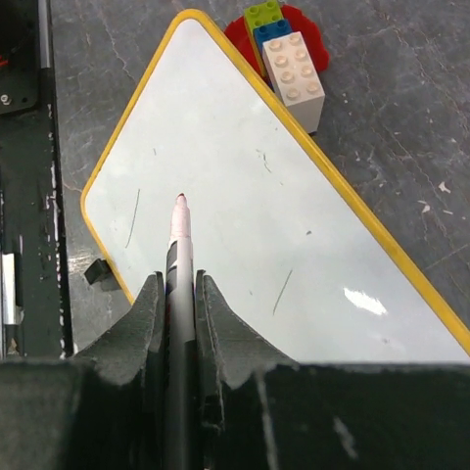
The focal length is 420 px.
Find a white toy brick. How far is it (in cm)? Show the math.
Pixel: (286, 58)
Endpoints: (278, 39), (315, 130)
Span in pixels = √((315 - 278)² + (130 - 39)²) = 98 px
Actual span ≈ 8.3 cm
Distance = focal length × actual span / span in pixels = 420 × 8.3 / 98 = 35.6 cm
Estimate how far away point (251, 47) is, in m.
0.406
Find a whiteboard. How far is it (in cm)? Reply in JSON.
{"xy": [209, 142], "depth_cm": 27.5}
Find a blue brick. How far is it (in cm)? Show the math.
Pixel: (274, 29)
Endpoints: (254, 40), (289, 25)
Span in pixels = √((289 - 254)² + (40 - 25)²) = 38 px
Actual span ≈ 3.2 cm
Distance = focal length × actual span / span in pixels = 420 × 3.2 / 38 = 35.4 cm
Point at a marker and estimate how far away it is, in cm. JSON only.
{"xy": [179, 413], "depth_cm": 9.5}
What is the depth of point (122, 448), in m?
0.060
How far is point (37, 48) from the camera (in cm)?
47.5
